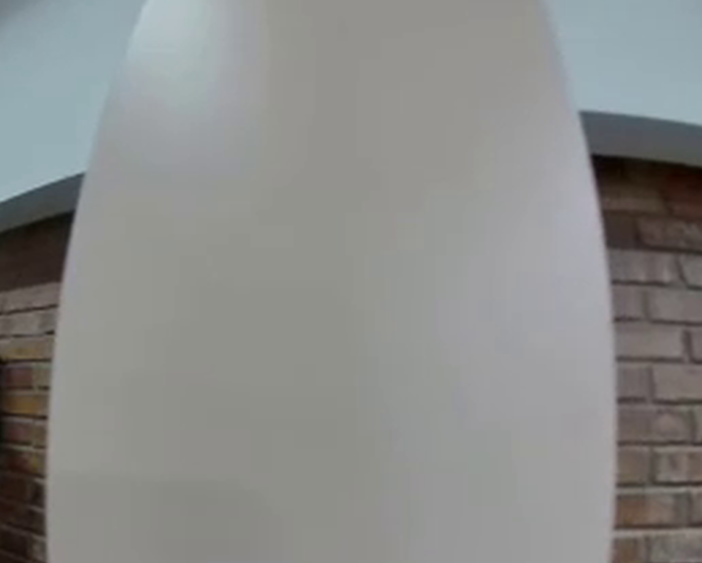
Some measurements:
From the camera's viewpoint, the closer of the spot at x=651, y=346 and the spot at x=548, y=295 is the spot at x=548, y=295.
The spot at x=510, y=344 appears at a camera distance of 4.3 cm.
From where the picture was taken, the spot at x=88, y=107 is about 73.8 cm away.
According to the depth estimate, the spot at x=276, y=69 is 5.8 cm from the camera.
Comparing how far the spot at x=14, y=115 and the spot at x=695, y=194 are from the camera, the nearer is the spot at x=695, y=194.
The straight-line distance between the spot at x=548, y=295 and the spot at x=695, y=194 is 78.8 cm.
